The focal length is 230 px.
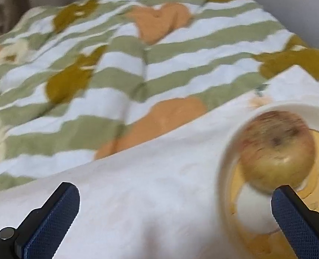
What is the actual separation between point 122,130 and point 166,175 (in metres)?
0.26

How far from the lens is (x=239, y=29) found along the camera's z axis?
63.2 cm

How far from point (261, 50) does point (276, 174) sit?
0.53m

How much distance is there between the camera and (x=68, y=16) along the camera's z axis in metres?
0.84

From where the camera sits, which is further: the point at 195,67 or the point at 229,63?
the point at 195,67

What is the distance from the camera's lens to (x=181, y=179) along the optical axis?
0.751ft

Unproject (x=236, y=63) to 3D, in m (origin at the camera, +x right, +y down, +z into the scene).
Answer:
(0.180, -0.154, 0.501)

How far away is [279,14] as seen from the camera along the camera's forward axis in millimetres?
801

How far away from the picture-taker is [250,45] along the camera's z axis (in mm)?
592

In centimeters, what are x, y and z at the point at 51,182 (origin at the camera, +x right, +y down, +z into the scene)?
(-13.5, 6.7, 25.7)

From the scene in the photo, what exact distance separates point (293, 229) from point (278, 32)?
2.271 ft

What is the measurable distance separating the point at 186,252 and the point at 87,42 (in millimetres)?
693

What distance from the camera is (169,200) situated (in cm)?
21.8

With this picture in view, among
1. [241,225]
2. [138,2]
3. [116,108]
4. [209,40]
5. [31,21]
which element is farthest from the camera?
[31,21]

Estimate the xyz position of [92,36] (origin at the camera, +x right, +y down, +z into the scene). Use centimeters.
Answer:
(-23.5, -31.6, 71.4)

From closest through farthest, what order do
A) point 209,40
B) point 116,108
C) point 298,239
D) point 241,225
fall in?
point 298,239 → point 241,225 → point 116,108 → point 209,40

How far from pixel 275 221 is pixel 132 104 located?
1.338ft

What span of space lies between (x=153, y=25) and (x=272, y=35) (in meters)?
0.37

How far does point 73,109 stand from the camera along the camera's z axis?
470 millimetres

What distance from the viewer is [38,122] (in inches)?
21.60

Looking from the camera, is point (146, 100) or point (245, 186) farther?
point (146, 100)

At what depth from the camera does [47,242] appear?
2.99 inches

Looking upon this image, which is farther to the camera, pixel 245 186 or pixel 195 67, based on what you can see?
pixel 195 67
